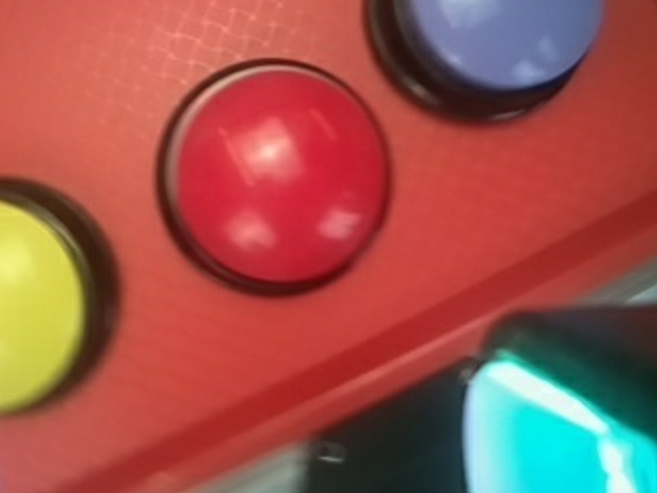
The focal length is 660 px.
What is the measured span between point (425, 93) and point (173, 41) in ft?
0.329

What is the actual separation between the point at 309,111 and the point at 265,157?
23 millimetres

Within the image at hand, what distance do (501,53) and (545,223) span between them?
76 millimetres

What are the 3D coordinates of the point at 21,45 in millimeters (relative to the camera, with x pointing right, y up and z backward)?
(-119, 78, -239)

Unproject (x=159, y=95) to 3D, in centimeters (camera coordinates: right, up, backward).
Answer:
(-6.5, 5.9, -25.0)

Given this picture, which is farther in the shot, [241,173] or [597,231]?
[597,231]

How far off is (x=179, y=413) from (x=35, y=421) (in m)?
0.056

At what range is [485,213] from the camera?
0.274 m

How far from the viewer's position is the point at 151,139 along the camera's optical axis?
0.250 meters

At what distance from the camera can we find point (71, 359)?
0.225 metres

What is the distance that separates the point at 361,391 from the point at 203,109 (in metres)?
0.120

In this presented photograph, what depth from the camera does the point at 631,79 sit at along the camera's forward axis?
0.283 meters

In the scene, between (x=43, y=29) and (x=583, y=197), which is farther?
(x=583, y=197)

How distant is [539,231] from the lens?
0.279 m

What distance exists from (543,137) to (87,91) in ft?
0.605

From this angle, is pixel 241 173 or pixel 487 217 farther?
pixel 487 217

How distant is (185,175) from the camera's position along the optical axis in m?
0.230

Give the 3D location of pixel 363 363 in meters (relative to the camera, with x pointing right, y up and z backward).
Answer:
(0.013, -0.045, -0.262)

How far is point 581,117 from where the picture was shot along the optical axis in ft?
0.918

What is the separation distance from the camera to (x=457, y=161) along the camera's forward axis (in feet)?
0.889

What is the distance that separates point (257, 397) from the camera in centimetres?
26.2
